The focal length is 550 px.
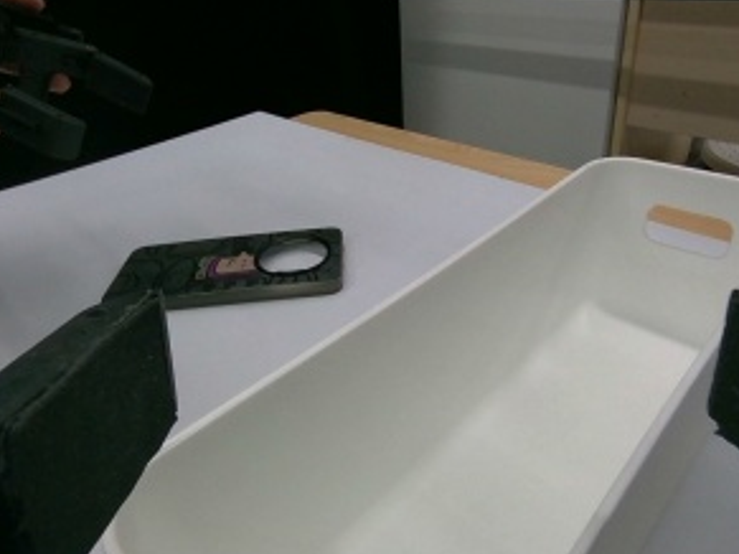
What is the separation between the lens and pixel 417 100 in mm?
1915

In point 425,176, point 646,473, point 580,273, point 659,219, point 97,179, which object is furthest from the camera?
point 97,179

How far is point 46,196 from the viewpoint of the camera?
1.894ft

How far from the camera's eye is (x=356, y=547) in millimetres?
213

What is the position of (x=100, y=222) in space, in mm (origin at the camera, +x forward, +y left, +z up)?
(510, 244, 50)

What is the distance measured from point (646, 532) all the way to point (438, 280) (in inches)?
4.61

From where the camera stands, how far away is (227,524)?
0.563 ft

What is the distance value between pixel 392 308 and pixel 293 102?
55.15 inches

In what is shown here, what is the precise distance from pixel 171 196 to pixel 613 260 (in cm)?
41.5

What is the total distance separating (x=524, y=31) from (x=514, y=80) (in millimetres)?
137

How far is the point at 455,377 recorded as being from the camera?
24.4 cm

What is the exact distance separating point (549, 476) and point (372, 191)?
32.6 cm

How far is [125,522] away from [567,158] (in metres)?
1.65

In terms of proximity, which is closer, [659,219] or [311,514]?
[311,514]

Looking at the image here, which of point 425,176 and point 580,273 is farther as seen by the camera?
point 425,176

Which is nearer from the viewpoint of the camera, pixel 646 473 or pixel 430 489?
pixel 646 473

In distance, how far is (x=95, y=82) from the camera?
0.37m

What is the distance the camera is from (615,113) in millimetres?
1444

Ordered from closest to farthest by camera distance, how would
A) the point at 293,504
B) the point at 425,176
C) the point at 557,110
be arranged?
the point at 293,504
the point at 425,176
the point at 557,110

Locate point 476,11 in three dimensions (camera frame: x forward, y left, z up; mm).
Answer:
(1615, -318, 789)

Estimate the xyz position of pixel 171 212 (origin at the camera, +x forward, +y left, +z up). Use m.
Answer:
(0.513, 0.181, 0.060)

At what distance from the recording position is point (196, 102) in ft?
4.20

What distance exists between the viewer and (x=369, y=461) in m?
0.22
